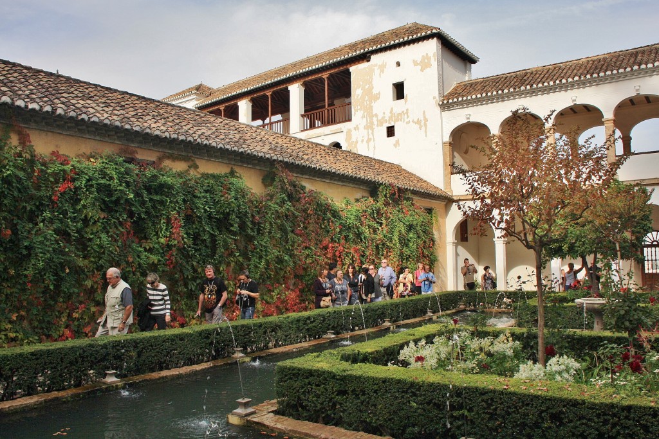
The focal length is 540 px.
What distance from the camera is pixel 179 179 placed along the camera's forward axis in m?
11.0

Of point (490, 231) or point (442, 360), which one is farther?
point (490, 231)

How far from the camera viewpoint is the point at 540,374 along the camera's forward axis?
5.26 metres

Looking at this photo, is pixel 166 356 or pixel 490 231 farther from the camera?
pixel 490 231

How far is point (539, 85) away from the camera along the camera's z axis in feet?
62.5

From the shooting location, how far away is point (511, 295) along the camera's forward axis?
645 inches

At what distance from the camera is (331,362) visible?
5.43 m

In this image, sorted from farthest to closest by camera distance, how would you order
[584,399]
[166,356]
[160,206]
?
[160,206] → [166,356] → [584,399]

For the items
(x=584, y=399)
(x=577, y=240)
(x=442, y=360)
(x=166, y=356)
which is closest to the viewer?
(x=584, y=399)

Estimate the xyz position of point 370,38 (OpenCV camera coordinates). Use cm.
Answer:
(184, -816, 2431)

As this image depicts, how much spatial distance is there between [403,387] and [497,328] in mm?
3354

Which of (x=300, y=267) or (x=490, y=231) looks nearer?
(x=300, y=267)

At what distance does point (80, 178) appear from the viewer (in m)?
9.14

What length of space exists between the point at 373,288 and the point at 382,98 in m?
11.2

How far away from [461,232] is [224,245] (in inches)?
578

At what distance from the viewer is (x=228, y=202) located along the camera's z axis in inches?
462

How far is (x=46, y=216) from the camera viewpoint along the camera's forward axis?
853cm

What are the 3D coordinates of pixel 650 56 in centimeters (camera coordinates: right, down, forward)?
(1038, -526, 1739)

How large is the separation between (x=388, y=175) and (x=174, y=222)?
1011 cm

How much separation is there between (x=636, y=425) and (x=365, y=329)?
8532mm

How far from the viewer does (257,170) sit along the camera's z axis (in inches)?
526

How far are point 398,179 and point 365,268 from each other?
15.8ft

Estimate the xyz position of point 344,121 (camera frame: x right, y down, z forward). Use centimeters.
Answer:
(68, -444, 2428)
